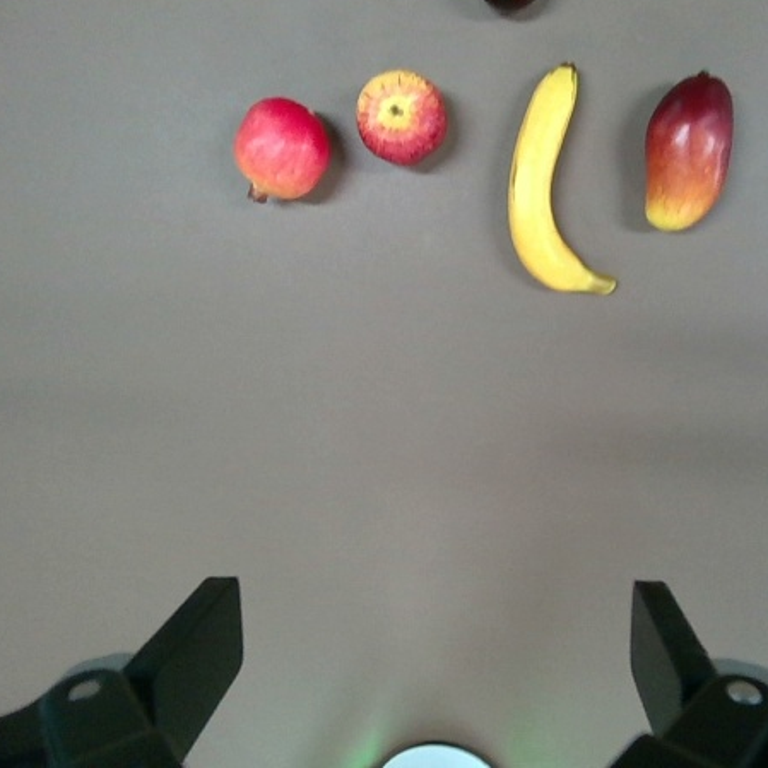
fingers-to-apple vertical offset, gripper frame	up by 0.224 m
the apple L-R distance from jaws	left by 0.049 m
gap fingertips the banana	0.441 m
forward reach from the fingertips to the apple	0.374 m
